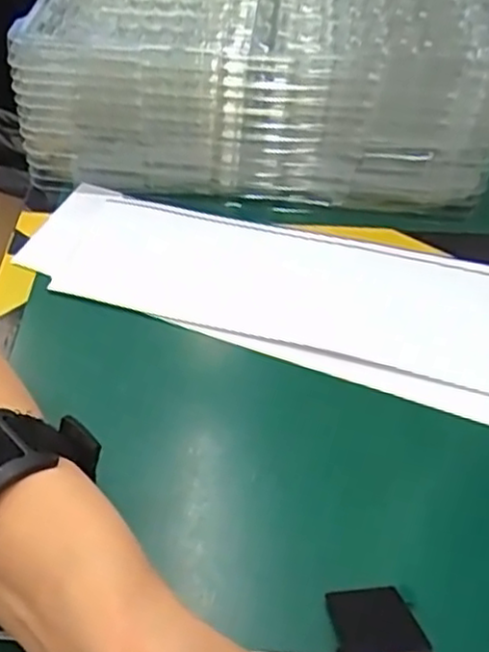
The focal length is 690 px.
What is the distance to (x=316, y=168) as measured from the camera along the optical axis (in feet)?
1.344

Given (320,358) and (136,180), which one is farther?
(136,180)

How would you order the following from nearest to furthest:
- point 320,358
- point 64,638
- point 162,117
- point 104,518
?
point 64,638, point 104,518, point 320,358, point 162,117

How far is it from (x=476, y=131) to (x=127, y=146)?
18.9 centimetres

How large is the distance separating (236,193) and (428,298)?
126 mm

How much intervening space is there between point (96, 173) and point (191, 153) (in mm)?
58

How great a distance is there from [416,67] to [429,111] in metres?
0.022

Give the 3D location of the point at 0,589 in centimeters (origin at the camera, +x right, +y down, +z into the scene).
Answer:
(-7.7, 8.3, 20.5)

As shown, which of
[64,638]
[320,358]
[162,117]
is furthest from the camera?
[162,117]

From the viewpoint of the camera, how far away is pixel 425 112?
0.382 metres

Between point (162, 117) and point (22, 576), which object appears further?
point (162, 117)

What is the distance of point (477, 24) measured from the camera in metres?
0.431

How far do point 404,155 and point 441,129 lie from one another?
2.1 cm

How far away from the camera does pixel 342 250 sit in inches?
16.23

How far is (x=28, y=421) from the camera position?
232 millimetres

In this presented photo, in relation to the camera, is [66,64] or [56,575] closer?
[56,575]

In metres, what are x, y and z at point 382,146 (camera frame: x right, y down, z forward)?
(0.073, -0.095, 0.397)

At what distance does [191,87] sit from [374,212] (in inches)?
4.99

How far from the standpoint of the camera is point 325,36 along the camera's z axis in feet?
1.323

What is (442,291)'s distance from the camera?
406 millimetres

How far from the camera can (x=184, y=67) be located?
0.375 meters

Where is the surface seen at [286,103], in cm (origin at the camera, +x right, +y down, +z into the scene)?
(2.0, -11.5, 38.2)

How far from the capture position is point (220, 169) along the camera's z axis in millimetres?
417
